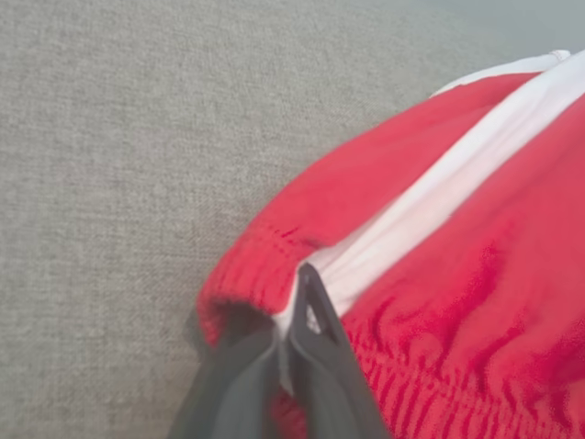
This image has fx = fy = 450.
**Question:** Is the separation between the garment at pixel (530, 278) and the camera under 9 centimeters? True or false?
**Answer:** False.

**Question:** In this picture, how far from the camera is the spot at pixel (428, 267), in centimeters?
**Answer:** 13.6 centimeters.

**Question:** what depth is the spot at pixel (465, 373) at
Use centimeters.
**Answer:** 12.1 centimeters.

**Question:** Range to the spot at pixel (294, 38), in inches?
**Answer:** 7.6 inches.

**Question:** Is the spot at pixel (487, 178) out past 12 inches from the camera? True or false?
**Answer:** False.

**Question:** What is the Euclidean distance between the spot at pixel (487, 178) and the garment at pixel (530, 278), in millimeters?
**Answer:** 37 millimeters.

